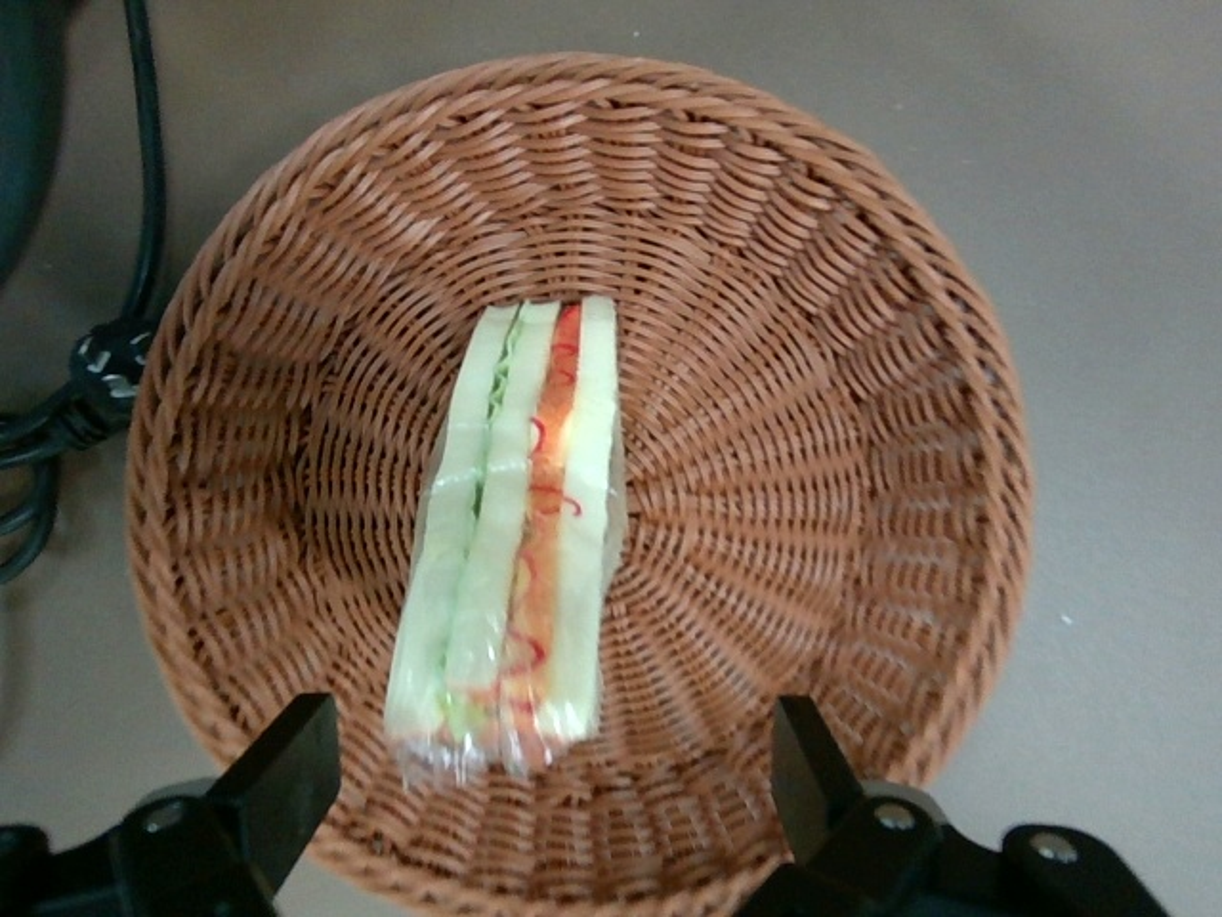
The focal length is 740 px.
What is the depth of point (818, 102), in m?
0.28
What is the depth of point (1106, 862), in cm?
9.3
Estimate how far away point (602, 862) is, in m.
0.27
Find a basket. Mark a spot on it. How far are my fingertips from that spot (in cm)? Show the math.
Where the fingertips would meet: pixel (561, 705), depth: about 16.3 cm
Basket: pixel (829, 482), depth: about 27.6 cm
Ahead = object depth - fingertip depth = 27.6 - 16.3 = 11.3 cm
Right of the fingertips: about 9.2 cm
Down from the fingertips: about -4.7 cm
Total distance = sqrt(ahead^2 + right^2 + down^2) = sqrt(11.3^2 + 9.2^2 + (-4.7)^2) = 15.3 cm
